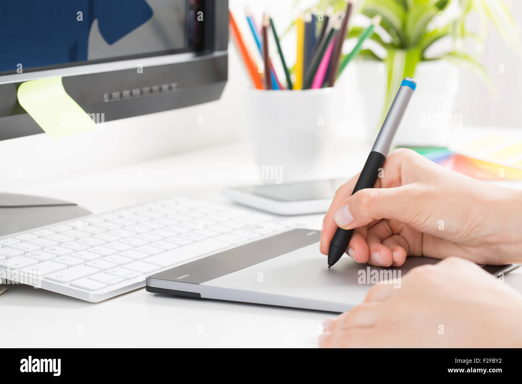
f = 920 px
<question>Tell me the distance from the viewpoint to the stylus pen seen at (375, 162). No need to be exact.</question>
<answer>It's about 68 centimetres away.</answer>
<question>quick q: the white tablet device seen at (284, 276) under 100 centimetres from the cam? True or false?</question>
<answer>True</answer>
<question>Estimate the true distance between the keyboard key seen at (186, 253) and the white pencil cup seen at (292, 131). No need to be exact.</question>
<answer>I get 29 centimetres.</answer>
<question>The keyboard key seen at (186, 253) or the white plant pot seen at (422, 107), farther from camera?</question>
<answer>The white plant pot is further.</answer>
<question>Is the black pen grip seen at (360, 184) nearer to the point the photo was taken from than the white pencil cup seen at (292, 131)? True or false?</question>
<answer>True</answer>
